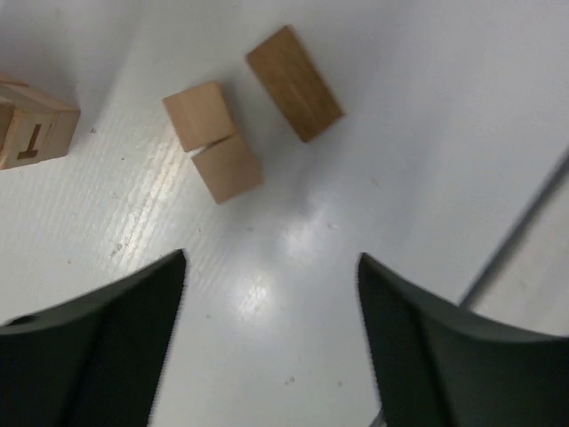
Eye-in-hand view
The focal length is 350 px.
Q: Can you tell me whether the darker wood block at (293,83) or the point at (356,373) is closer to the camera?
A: the darker wood block at (293,83)
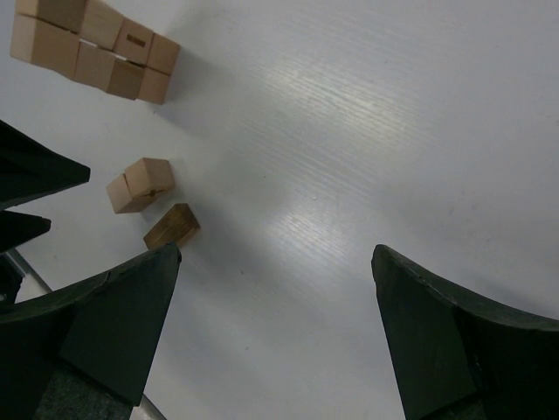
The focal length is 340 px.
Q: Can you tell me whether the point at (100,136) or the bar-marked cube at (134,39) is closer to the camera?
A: the bar-marked cube at (134,39)
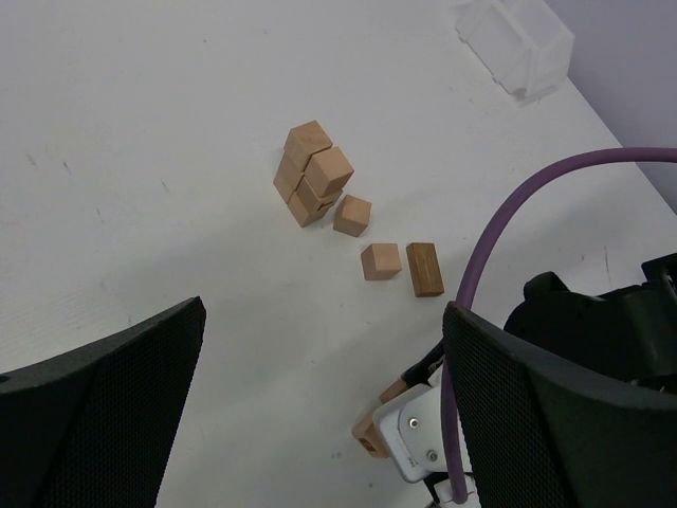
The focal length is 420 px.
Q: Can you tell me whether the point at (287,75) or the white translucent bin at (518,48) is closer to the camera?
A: the point at (287,75)
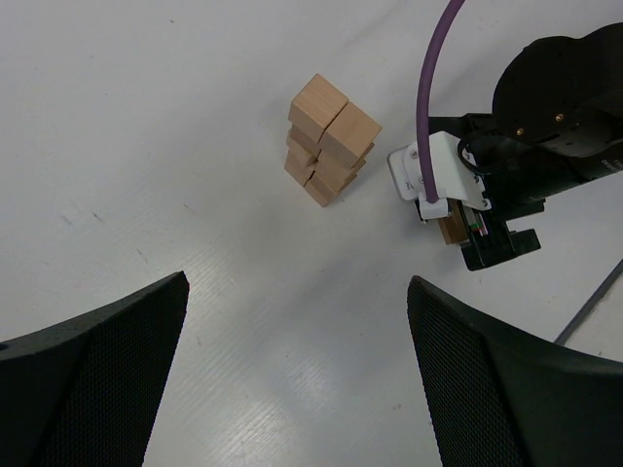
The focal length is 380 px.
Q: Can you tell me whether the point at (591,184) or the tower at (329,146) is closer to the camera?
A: the tower at (329,146)
